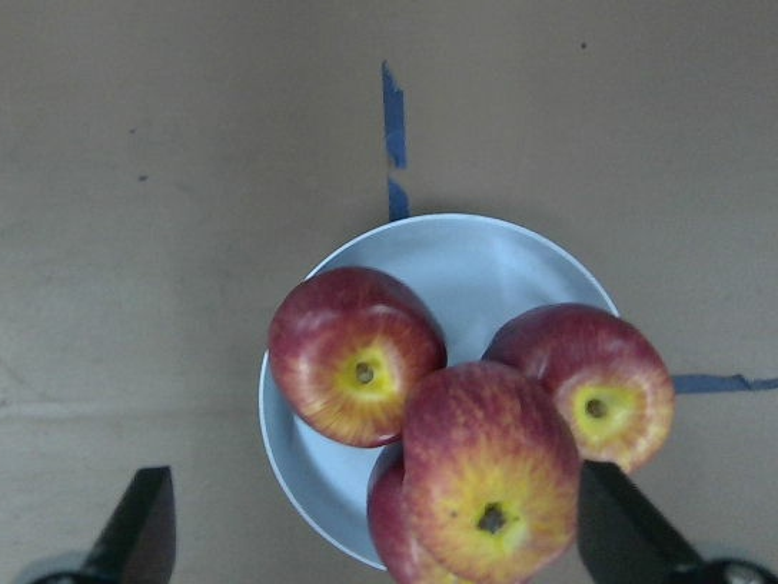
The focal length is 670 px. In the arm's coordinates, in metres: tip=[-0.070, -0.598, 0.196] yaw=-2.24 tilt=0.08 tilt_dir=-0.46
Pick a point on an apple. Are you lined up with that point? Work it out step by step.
Apple: pixel (353, 337)
Where the gripper would land: (358, 374)
Offset right in the image ≈ -0.002 m
Offset up in the image ≈ 0.015 m
Image right, in the arm's axes = (cos(yaw), sin(yaw)) = (cos(-2.24), sin(-2.24)) = (-0.620, -0.784)
Image up, in the arm's axes = (-sin(yaw), cos(yaw)) = (0.784, -0.620)
Move = offset right * image right + offset up * image up = -0.002 * (-0.620, -0.784) + 0.015 * (0.784, -0.620) = (0.013, -0.008) m
New position = tip + move = (-0.070, -0.598) + (0.013, -0.008) = (-0.057, -0.606) m
Length of the move = sqrt(0.013^2 + (-0.008)^2) = 0.015 m
Lined up (within 0.02 m)? 0.015 < 0.02, so yes
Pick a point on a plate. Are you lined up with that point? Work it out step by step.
Plate: pixel (481, 269)
Where the gripper would land: (358, 374)
Offset right in the image ≈ 0.064 m
Offset up in the image ≈ 0.035 m
Image right, in the arm's axes = (cos(yaw), sin(yaw)) = (cos(-2.24), sin(-2.24)) = (-0.620, -0.784)
Image up, in the arm's axes = (-sin(yaw), cos(yaw)) = (0.784, -0.620)
Move = offset right * image right + offset up * image up = 0.064 * (-0.620, -0.784) + 0.035 * (0.784, -0.620) = (-0.012, -0.072) m
New position = tip + move = (-0.070, -0.598) + (-0.012, -0.072) = (-0.082, -0.670) m
Length of the move = sqrt((-0.012)^2 + (-0.072)^2) = 0.073 m
Lined up (within 0.02 m)? 0.073 >= 0.02, so no
